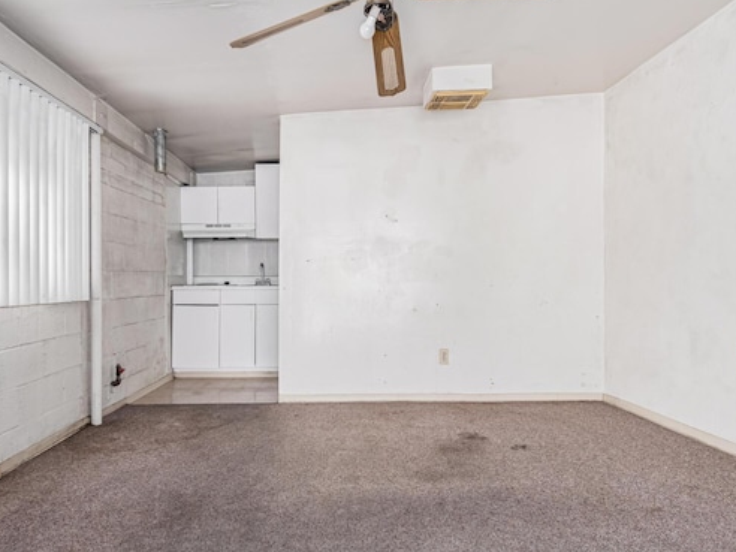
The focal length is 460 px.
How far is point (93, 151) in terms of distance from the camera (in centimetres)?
309

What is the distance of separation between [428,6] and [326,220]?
1796mm

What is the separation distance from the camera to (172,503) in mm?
1925

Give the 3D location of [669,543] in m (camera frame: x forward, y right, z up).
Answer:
(1.71, 1.09, -0.97)

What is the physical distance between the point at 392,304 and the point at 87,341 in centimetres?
225

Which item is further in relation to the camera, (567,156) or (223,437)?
(567,156)

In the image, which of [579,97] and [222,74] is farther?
[579,97]

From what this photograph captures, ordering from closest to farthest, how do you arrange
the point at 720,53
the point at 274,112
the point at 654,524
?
the point at 654,524, the point at 720,53, the point at 274,112

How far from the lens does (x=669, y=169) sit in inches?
121

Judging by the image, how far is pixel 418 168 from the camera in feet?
12.4

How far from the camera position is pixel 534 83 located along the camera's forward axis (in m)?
3.47

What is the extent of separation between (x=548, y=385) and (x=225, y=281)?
3.66 metres

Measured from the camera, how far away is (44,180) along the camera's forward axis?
8.40 ft

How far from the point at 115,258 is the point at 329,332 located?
1799 millimetres

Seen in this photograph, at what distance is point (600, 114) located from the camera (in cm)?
379

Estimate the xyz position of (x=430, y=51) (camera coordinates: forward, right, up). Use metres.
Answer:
(2.86, 0.37, 1.36)

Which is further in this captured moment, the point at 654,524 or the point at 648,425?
the point at 648,425

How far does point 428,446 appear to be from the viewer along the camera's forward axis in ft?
8.81

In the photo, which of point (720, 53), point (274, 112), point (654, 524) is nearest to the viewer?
point (654, 524)

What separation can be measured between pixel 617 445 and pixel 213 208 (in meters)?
4.19

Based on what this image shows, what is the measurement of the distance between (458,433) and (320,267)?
1.66m

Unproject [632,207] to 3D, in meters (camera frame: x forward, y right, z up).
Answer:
(3.42, 1.87, 0.49)

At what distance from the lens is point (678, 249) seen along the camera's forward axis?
2.98 m
